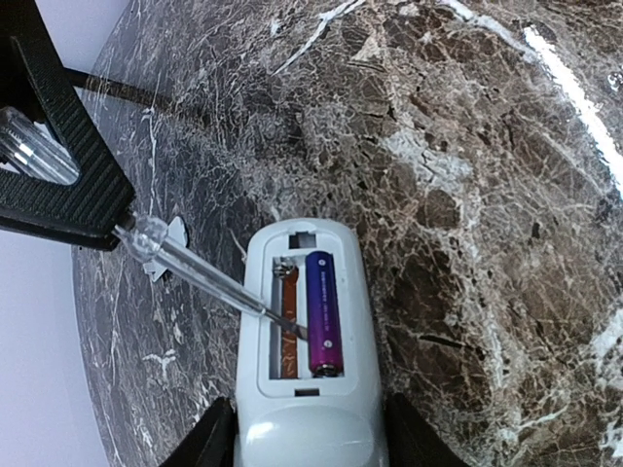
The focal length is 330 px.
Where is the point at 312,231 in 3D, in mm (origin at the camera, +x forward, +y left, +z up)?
(123, -3, 1)

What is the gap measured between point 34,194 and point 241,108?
0.153m

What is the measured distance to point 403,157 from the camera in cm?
12.9

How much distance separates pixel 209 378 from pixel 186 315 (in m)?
0.048

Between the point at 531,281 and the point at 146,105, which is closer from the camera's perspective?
the point at 531,281

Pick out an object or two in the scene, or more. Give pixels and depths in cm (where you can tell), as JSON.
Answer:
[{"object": "purple battery", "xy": [323, 313], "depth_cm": 10.0}, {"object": "clear-handled screwdriver", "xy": [190, 265]}, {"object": "remote", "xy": [352, 292], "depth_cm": 10.6}]

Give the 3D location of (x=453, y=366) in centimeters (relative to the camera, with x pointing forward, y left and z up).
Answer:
(11.0, -5.6, -4.9)

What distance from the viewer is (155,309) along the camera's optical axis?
10.10 inches

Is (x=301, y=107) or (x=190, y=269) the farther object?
(x=301, y=107)

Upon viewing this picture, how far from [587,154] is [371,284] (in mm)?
98

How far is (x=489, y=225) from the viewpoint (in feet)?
0.347

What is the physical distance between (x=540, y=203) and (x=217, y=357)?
0.193m

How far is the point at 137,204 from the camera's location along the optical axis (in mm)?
292

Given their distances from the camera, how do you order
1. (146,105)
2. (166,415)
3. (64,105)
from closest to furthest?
(64,105)
(166,415)
(146,105)

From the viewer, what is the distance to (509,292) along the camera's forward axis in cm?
9.9

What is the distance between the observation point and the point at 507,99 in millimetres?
101

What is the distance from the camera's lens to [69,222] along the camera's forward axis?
2.76 inches

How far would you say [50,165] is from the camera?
0.070 metres
